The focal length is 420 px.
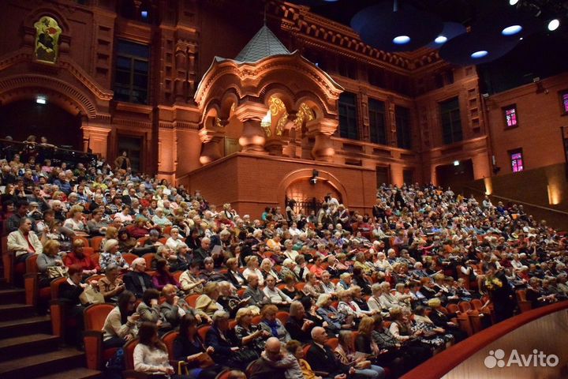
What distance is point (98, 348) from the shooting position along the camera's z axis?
4203 mm

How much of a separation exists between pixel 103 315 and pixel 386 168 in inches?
766

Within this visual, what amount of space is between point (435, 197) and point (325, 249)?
10218 mm

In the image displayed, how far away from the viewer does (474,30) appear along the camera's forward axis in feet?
23.0

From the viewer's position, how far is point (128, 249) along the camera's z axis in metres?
7.10

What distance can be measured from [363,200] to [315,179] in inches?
86.6

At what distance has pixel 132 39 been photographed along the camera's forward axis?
1605 centimetres

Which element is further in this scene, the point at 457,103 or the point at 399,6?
the point at 457,103

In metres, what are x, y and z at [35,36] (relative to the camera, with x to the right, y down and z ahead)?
(-7.96, -4.89, 13.62)

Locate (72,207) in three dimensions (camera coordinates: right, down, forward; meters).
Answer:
(-3.80, 0.32, 7.66)

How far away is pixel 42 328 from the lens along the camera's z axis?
15.8 ft

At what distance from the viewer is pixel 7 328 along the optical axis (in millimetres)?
4508

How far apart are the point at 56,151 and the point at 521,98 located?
799 inches

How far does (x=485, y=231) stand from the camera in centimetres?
1538

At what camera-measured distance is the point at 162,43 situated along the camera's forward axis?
16188 mm

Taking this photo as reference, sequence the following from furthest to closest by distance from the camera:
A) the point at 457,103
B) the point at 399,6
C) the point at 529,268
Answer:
the point at 457,103 → the point at 529,268 → the point at 399,6

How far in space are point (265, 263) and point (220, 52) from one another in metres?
12.4

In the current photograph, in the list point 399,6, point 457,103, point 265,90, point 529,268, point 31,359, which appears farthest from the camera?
point 457,103

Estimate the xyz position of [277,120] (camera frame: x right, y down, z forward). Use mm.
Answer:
(-249, -2564, 15781)

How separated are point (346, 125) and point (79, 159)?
1316 cm

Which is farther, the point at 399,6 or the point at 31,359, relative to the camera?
the point at 399,6

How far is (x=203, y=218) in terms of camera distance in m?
10.3
